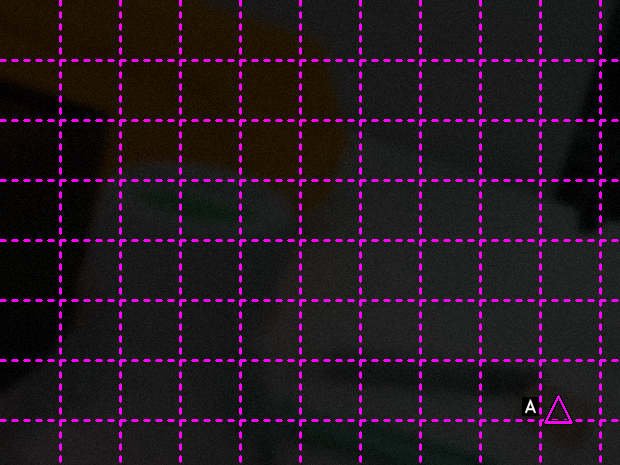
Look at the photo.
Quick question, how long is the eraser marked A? around 1.3 in
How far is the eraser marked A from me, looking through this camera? Depth: 18.3 in.
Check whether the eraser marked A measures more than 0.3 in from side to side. Yes
